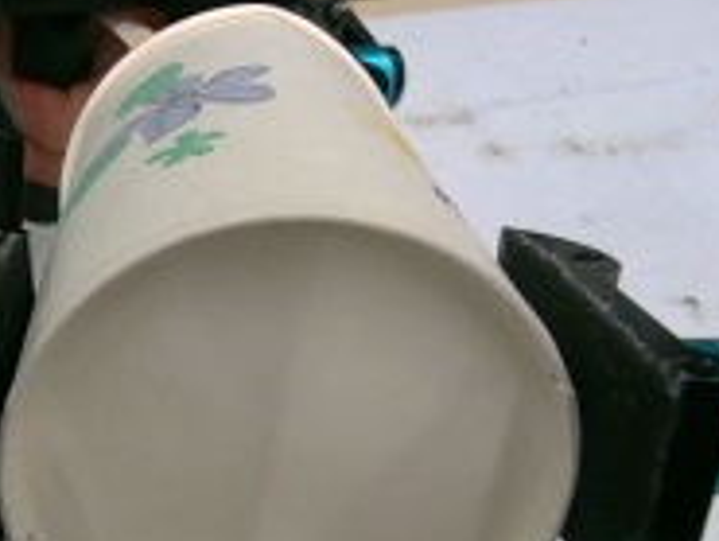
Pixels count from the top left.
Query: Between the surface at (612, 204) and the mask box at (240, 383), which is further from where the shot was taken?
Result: Not in view.
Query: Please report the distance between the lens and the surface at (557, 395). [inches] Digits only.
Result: 3.2
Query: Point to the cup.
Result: (289, 398)
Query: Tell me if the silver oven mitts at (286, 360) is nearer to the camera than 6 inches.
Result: Not visible.
